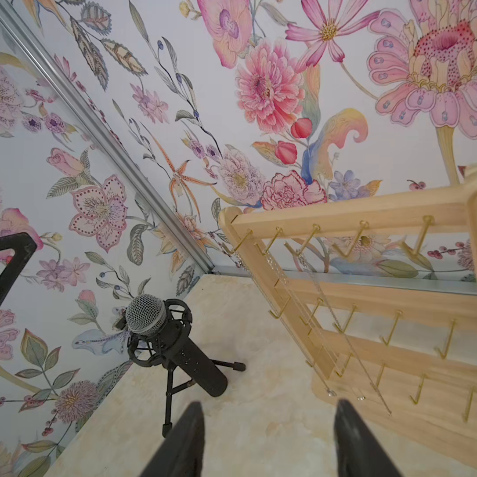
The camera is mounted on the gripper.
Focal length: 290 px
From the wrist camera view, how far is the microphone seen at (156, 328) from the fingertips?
33.5 cm
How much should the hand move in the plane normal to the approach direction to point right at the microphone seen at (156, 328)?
left by 15.1 cm, then down by 17.1 cm
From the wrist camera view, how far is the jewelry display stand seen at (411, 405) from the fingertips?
31.6 cm
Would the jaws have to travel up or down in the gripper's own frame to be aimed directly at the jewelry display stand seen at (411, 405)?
down
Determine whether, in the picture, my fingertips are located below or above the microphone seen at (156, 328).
below
